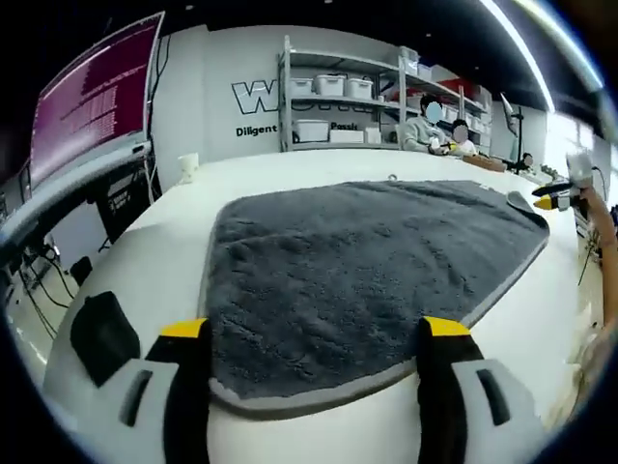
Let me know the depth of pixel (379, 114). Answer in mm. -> 2732 mm
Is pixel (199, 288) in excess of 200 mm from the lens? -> no
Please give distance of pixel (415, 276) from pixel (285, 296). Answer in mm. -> 110 mm
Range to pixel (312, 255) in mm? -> 191 mm
